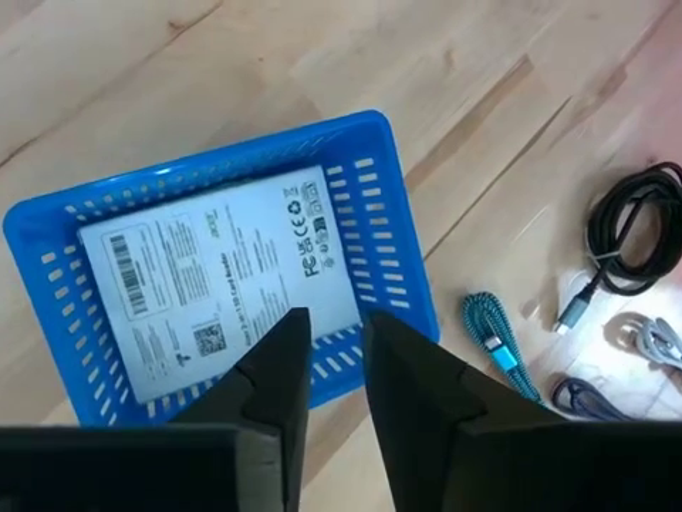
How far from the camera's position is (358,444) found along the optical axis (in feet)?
0.915

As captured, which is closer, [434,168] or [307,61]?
[307,61]

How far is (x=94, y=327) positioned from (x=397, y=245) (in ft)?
0.461

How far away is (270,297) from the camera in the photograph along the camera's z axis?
0.755 feet

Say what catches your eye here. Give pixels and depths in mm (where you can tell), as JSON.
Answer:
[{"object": "teal cable", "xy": [496, 342]}, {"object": "white box", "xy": [226, 286], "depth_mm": 223}, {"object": "blue bin", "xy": [41, 229], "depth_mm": 169}]

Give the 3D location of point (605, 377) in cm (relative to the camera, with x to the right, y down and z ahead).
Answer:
(19.4, 8.9, 35.7)

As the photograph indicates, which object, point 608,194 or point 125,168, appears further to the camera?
point 608,194

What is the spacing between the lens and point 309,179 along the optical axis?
0.231m

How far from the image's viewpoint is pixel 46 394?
0.683 ft

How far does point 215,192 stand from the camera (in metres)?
0.215

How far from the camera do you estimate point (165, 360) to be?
0.216 meters

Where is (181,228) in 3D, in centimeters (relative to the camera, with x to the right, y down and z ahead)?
(-7.6, -1.3, 21.2)

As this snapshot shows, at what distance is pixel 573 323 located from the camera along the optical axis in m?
0.325

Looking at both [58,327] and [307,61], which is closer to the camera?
[58,327]

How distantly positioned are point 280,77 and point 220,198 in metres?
0.076

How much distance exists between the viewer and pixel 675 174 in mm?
362

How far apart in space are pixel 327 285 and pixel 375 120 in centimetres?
8.6

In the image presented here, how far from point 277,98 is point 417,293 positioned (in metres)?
0.124
